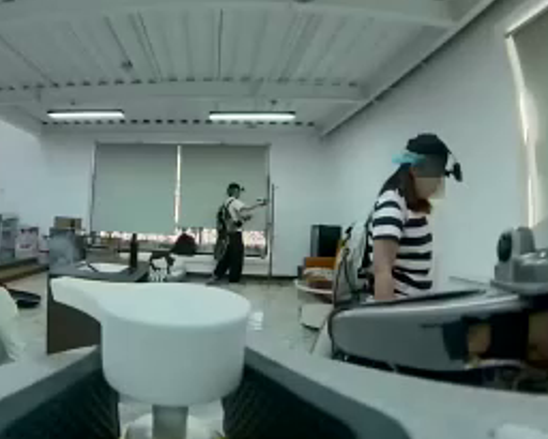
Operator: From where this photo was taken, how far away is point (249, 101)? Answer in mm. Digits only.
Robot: 4727
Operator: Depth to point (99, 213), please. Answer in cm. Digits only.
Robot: 469.3
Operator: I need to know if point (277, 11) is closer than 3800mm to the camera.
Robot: Yes.
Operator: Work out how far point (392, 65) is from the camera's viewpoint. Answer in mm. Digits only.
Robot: 3559
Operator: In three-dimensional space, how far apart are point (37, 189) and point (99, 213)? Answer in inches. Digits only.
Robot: 46.9
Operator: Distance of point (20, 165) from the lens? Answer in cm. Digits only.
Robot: 424.5
